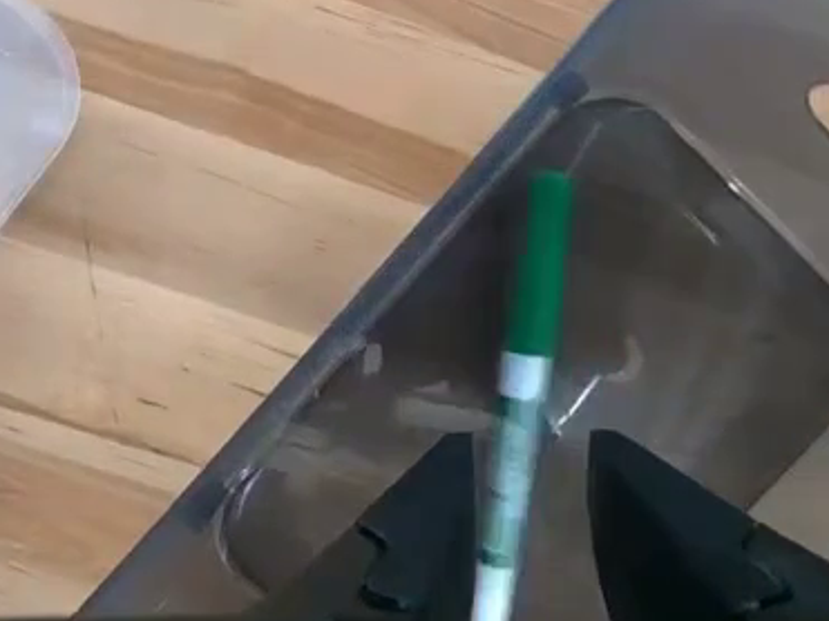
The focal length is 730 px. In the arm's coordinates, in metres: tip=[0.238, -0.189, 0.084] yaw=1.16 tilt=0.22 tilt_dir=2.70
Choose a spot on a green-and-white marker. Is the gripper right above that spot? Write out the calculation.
Green-and-white marker: pixel (515, 416)
Where the gripper would land: (505, 363)
Gap right in the picture ≈ 0.003 m
Gap up in the picture ≈ -0.014 m
Picture right, in the arm's axes = (cos(yaw), sin(yaw)) = (cos(1.16), sin(1.16)) = (0.399, 0.917)
Picture up, in the arm's axes = (-sin(yaw), cos(yaw)) = (-0.917, 0.399)
Move = gap right × picture right + gap up × picture up = 0.003 × (0.399, 0.917) + (-0.014) × (-0.917, 0.399) = (0.014, -0.003) m
New position = tip + move = (0.238, -0.189) + (0.014, -0.003) = (0.252, -0.192) m
Distance to move = √(0.014² + (-0.003)²) = 0.014 m
Lined up (within 0.02 m)? 0.014 < 0.02, so yes
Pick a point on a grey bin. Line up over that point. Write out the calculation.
Grey bin: pixel (725, 333)
Where the gripper would land: (505, 363)
Gap right in the picture ≈ 0.063 m
Gap up in the picture ≈ 0.007 m
Picture right, in the arm's axes = (cos(yaw), sin(yaw)) = (cos(1.16), sin(1.16)) = (0.399, 0.917)
Picture up, in the arm's axes = (-sin(yaw), cos(yaw)) = (-0.917, 0.399)
Move = gap right × picture right + gap up × picture up = 0.063 × (0.399, 0.917) + 0.007 × (-0.917, 0.399) = (0.019, 0.061) m
New position = tip + move = (0.238, -0.189) + (0.019, 0.061) = (0.257, -0.128) m
Distance to move = √(0.019² + 0.061²) = 0.064 m
Lined up to begin with (within 0.02 m)? 0.064 ≥ 0.02, so no
